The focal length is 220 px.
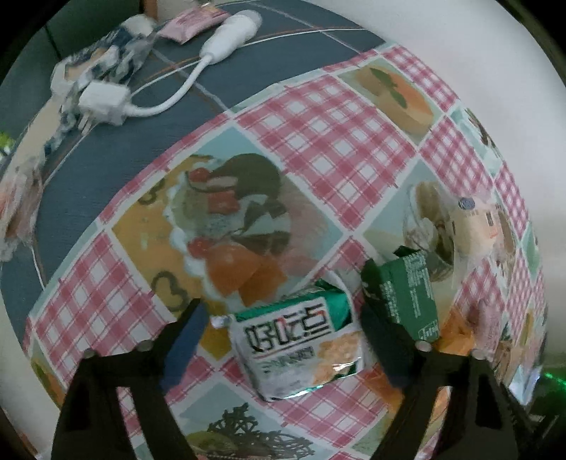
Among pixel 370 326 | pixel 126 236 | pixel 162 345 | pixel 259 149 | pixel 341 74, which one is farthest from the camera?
pixel 341 74

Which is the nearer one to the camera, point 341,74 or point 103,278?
point 103,278

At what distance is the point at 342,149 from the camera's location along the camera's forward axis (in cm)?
15.5

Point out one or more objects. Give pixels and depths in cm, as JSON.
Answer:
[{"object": "dark blue-grey tabletop", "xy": [105, 170], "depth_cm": 12.1}]

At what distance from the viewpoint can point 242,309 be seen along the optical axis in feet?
0.400

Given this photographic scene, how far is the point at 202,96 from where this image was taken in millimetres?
145

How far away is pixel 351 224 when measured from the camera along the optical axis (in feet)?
0.471

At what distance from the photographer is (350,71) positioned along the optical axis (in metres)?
0.183

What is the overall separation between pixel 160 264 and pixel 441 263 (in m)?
0.217

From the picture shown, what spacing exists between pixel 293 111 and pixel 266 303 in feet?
0.482

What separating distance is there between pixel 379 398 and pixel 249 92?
0.270 m

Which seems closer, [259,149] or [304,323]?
[304,323]

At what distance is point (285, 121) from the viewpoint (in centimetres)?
15.1

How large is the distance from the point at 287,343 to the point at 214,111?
0.169m

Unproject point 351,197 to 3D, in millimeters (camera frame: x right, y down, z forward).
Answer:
(50, -33, 148)

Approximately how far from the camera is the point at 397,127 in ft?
0.570

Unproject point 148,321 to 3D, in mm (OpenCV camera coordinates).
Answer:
(-82, 48, 110)

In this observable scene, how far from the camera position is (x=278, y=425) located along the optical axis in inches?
4.29
